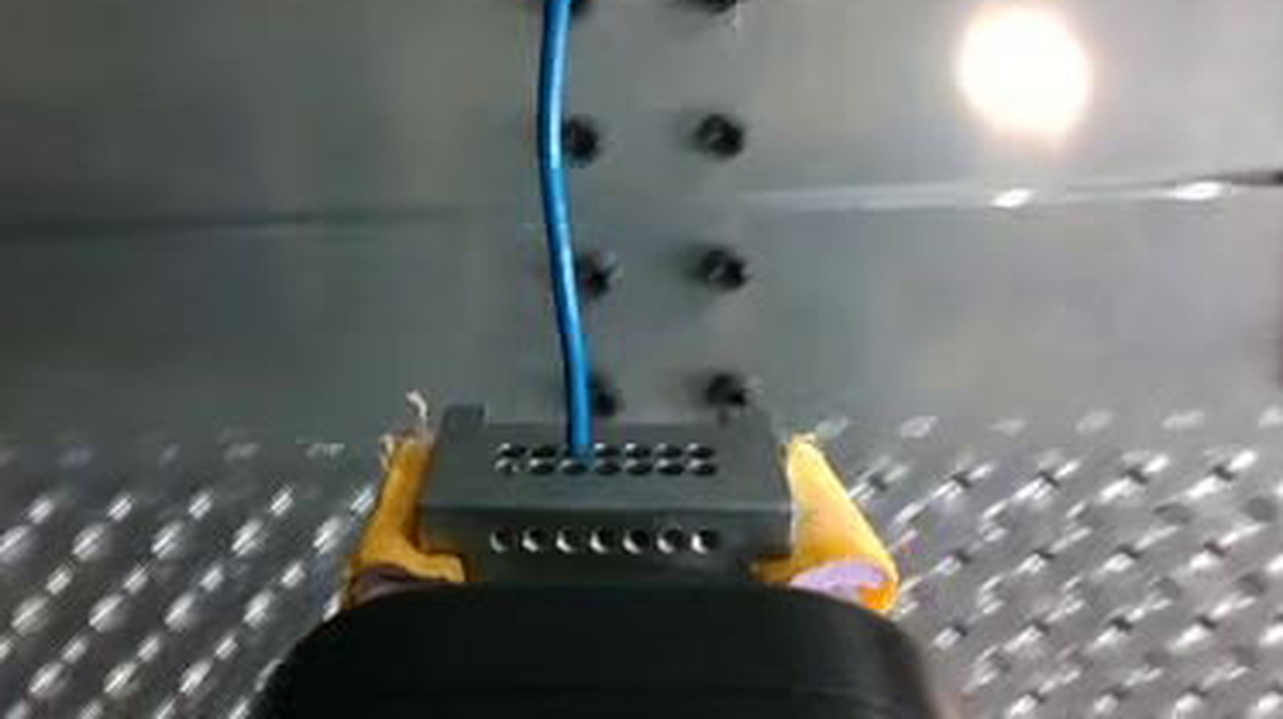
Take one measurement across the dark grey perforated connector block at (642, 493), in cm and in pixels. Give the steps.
Actual span: about 4.0 cm
Edge pixels: (424, 493), (789, 493)
Span in pixels = 789 - 424 = 365 px
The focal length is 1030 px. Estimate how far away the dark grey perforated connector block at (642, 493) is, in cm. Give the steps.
Distance from the camera = focal length * actual span / span in pixels = 1030 * 4.0 / 365 = 11.3 cm
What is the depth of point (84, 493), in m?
0.253
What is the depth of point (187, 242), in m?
0.234
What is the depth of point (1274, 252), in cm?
22.7
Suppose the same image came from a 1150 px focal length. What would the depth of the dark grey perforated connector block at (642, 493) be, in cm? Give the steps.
Distance from the camera = focal length * actual span / span in pixels = 1150 * 4.0 / 365 = 12.6 cm
